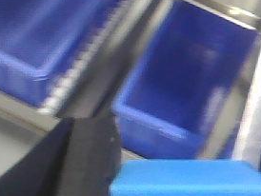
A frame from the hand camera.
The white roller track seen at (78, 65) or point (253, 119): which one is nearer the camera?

Point (253, 119) is closest.

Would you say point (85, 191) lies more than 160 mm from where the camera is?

Nope

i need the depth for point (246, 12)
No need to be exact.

It's roughly 77 cm from the lens.

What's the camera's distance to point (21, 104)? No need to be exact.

Its depth is about 109 cm.

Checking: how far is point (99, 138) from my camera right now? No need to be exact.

About 11 cm from the camera.

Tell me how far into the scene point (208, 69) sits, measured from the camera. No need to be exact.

Estimated at 125 cm.

